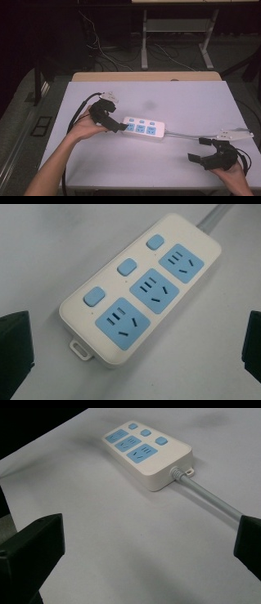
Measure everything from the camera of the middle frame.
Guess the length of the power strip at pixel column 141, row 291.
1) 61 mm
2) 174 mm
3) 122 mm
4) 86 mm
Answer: 2
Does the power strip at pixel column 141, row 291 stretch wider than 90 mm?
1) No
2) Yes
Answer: 1
